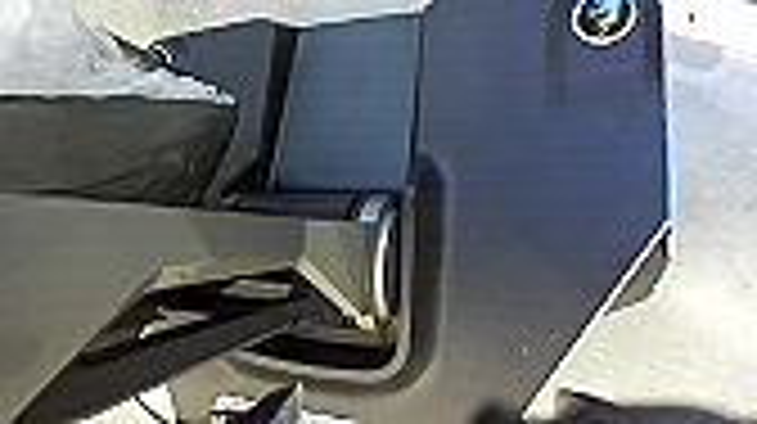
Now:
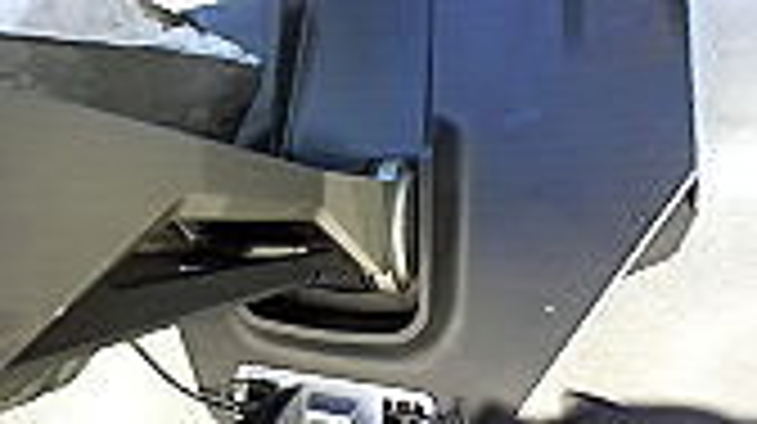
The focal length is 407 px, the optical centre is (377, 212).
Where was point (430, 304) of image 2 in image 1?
[408, 346]
